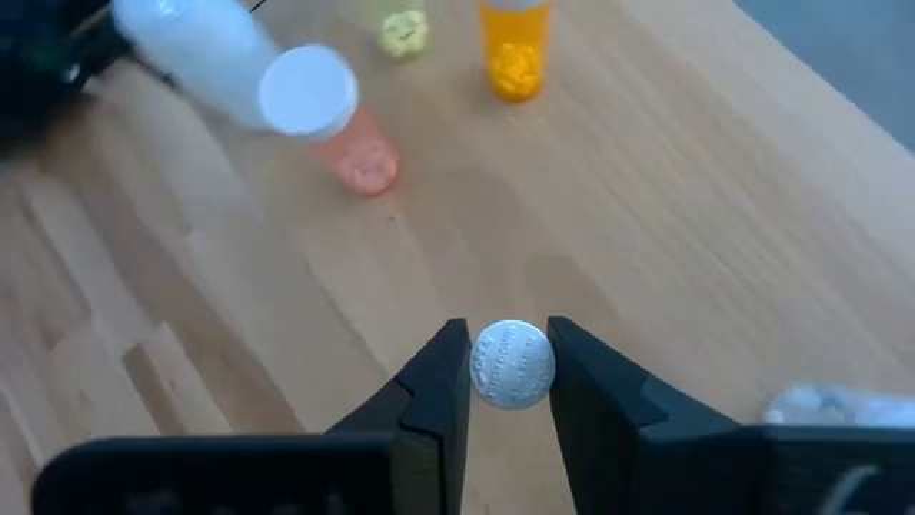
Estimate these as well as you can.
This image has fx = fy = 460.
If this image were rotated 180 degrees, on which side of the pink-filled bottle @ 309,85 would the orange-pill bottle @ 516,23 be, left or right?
Left
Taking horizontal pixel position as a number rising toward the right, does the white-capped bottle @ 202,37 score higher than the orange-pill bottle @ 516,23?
No
